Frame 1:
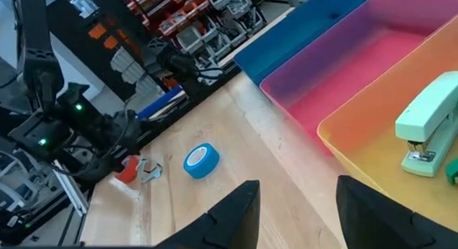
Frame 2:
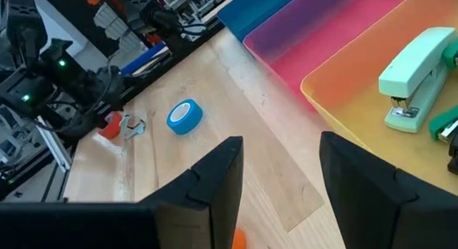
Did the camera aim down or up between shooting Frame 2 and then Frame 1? up
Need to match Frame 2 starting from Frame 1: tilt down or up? down
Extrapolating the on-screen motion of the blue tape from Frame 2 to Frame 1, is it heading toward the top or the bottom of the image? the bottom
